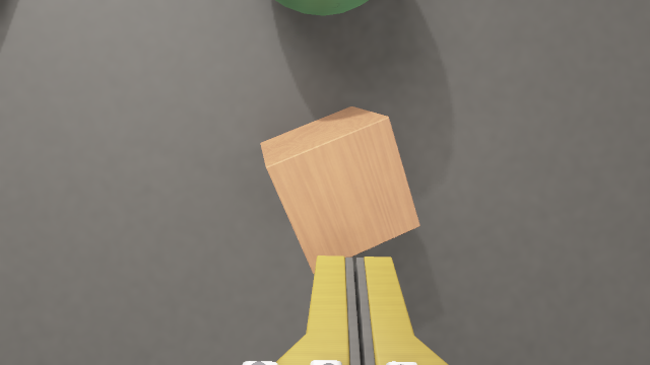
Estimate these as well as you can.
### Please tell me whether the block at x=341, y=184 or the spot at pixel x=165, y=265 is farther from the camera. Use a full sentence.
Comparing how far the block at x=341, y=184 and the spot at pixel x=165, y=265 are from the camera, the farther is the spot at pixel x=165, y=265.

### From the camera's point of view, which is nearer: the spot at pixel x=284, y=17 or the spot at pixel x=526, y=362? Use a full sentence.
In the depth comparison of the spot at pixel x=284, y=17 and the spot at pixel x=526, y=362, the closer one is the spot at pixel x=284, y=17.

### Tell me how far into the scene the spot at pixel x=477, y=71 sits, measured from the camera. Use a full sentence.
The distance from the camera to the spot at pixel x=477, y=71 comes out to 15.6cm.

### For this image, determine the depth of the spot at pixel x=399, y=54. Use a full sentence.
From the viewpoint of this photo, the spot at pixel x=399, y=54 is 14.6cm away.

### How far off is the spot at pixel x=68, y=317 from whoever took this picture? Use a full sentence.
Looking through the camera, the spot at pixel x=68, y=317 is about 14.8cm away.

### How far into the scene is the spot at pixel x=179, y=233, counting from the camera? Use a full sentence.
The distance between the lens and the spot at pixel x=179, y=233 is 14.8cm.

